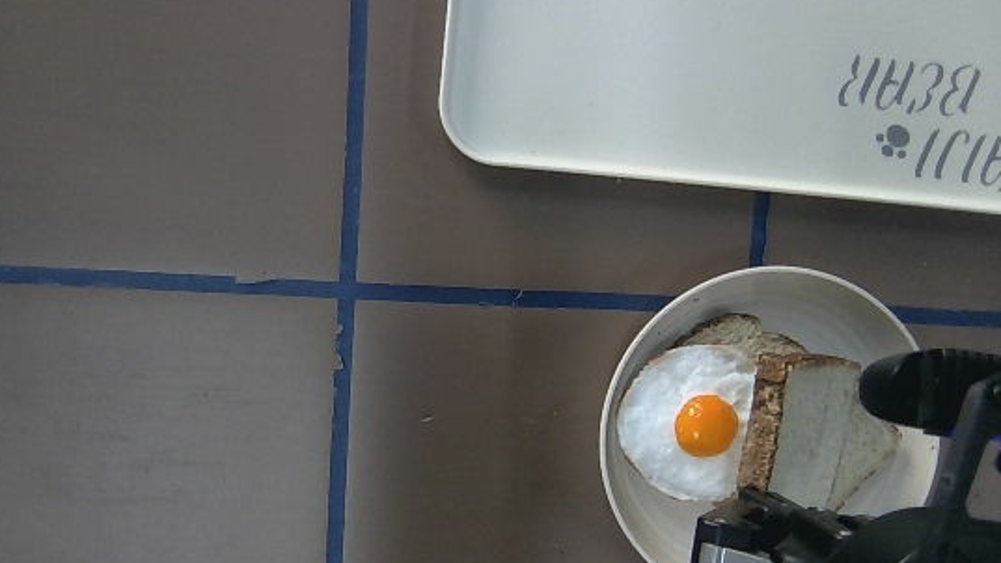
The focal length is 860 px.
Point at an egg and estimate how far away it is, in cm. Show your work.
Position in the image: (685, 411)
Edges: (667, 492), (697, 346)
Span in the image = sqrt((697 - 667)^2 + (492 - 346)^2) = 149 px
True span: about 8.5 cm
Depth = focal length * true span / span in the image = 860 * 8.5 / 149 = 49.1 cm
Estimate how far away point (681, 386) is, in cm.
48.9
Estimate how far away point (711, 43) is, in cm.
49.7
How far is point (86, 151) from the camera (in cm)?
48.9
